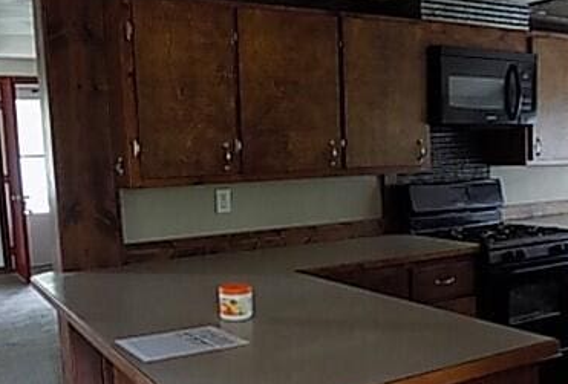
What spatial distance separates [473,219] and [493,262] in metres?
0.77

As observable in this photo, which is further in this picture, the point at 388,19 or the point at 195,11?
the point at 388,19

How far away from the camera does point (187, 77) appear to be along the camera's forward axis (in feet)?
9.28

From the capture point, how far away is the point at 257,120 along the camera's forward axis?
9.86 feet

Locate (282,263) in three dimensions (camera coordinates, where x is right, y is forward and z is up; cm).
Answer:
(-1, 286, -33)

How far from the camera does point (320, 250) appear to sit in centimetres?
323

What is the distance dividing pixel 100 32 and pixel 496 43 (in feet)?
7.63

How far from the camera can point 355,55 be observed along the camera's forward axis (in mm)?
3271

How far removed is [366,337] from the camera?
5.55 feet

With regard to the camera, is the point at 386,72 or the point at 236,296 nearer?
the point at 236,296

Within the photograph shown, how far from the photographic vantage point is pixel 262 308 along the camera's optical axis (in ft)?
6.64

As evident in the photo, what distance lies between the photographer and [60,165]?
260 centimetres

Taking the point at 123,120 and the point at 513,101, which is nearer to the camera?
the point at 123,120

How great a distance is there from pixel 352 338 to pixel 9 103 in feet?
20.2

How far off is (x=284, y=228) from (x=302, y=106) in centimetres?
71

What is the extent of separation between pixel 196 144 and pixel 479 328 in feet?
5.12

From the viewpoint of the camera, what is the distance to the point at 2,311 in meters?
5.42

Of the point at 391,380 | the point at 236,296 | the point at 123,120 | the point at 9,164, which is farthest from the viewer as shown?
the point at 9,164

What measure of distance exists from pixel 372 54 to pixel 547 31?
185 centimetres

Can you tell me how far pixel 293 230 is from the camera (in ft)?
11.4

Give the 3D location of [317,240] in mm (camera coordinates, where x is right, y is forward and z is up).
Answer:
(185, 3513, -272)

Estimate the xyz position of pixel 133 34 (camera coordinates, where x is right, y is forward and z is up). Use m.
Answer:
(-0.65, 2.70, 0.68)

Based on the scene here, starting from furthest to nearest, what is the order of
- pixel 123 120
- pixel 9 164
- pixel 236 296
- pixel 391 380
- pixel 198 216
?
pixel 9 164 → pixel 198 216 → pixel 123 120 → pixel 236 296 → pixel 391 380
